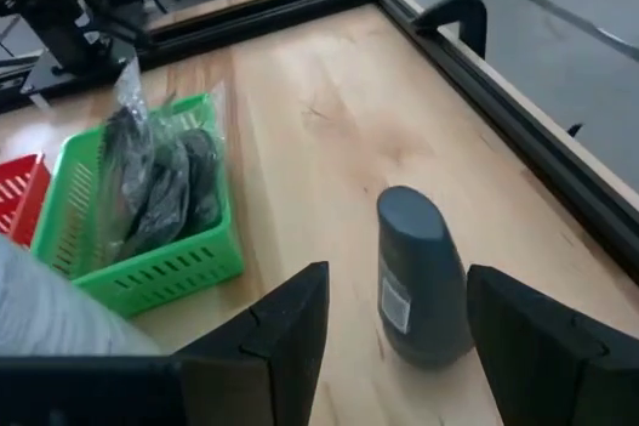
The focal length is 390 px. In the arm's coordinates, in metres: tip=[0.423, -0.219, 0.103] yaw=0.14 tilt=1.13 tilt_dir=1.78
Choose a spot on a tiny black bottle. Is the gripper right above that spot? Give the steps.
Tiny black bottle: at (423, 316)
Spot straight below the gripper: (417, 406)
Offset right in the image: about 0.006 m
Offset up in the image: about 0.009 m
Image right, in the arm's axes = (cos(yaw), sin(yaw)) = (cos(0.14), sin(0.14)) = (0.990, 0.140)
Image up, in the arm's axes = (-sin(yaw), cos(yaw)) = (-0.140, 0.990)
Move = offset right * image right + offset up * image up = 0.006 * (0.990, 0.140) + 0.009 * (-0.140, 0.990) = (0.005, 0.010) m
Goal = tip + move = (0.423, -0.219) + (0.005, 0.010) = (0.428, -0.209) m
Length of the move = sqrt(0.005^2 + 0.010^2) = 0.011 m
Lined up (within 0.02 m)? 0.011 < 0.02, so yes
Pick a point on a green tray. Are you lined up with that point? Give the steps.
Green tray: at (183, 267)
Spot straight below the gripper: (417, 406)
Offset right in the image: about -0.125 m
Offset up in the image: about 0.068 m
Image right, in the arm's axes = (cos(yaw), sin(yaw)) = (cos(0.14), sin(0.14)) = (0.990, 0.140)
Image up, in the arm's axes = (-sin(yaw), cos(yaw)) = (-0.140, 0.990)
Move = offset right * image right + offset up * image up = -0.125 * (0.990, 0.140) + 0.068 * (-0.140, 0.990) = (-0.133, 0.050) m
Goal = tip + move = (0.423, -0.219) + (-0.133, 0.050) = (0.290, -0.169) m
Length of the move = sqrt((-0.133)^2 + 0.050^2) = 0.142 m
Lined up (within 0.02 m)? 0.142 >= 0.02, so no
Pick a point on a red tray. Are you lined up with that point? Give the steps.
Red tray: at (11, 183)
Spot straight below the gripper: (417, 406)
Offset right in the image: about -0.284 m
Offset up in the image: about 0.153 m
Image right, in the arm's axes = (cos(yaw), sin(yaw)) = (cos(0.14), sin(0.14)) = (0.990, 0.140)
Image up, in the arm's axes = (-sin(yaw), cos(yaw)) = (-0.140, 0.990)
Move = offset right * image right + offset up * image up = -0.284 * (0.990, 0.140) + 0.153 * (-0.140, 0.990) = (-0.303, 0.112) m
Goal = tip + move = (0.423, -0.219) + (-0.303, 0.112) = (0.120, -0.107) m
Length of the move = sqrt((-0.303)^2 + 0.112^2) = 0.323 m
Lined up (within 0.02 m)? 0.323 >= 0.02, so no
